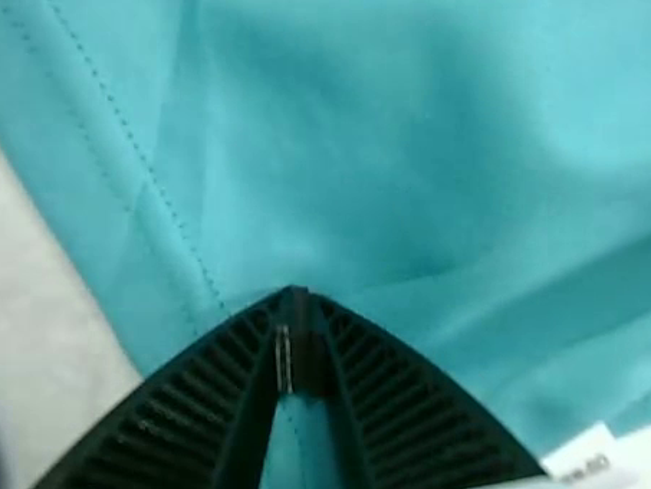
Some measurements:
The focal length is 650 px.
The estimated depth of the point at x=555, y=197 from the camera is 11cm.
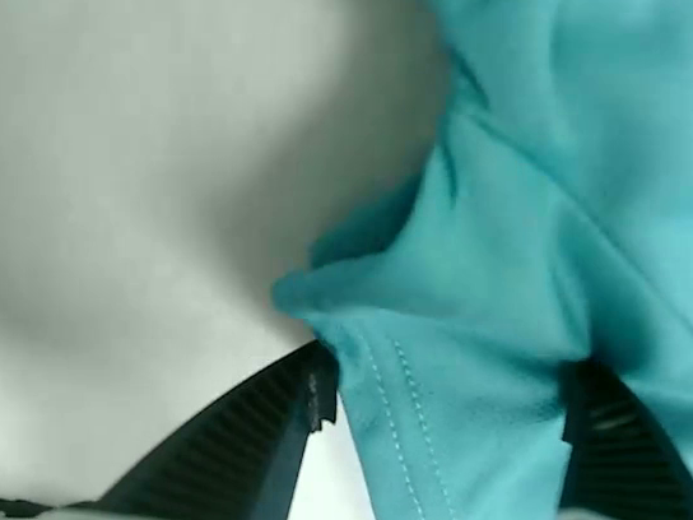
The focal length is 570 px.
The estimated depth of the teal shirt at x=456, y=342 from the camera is 11cm.
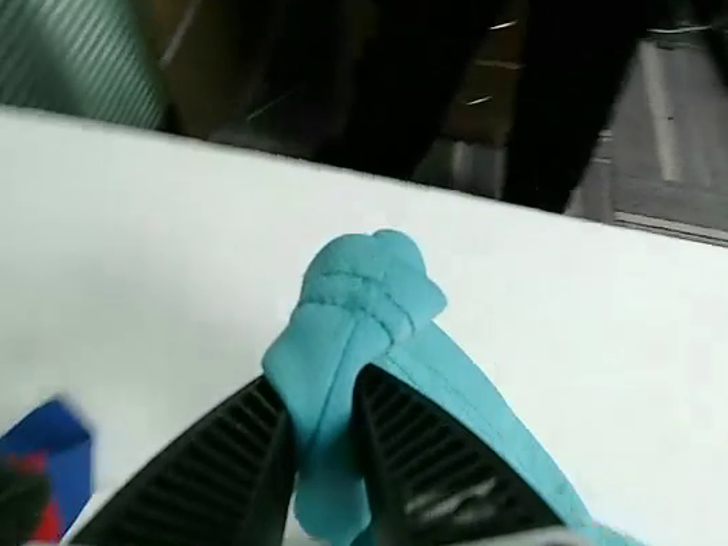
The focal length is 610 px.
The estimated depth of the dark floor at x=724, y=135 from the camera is 142cm.
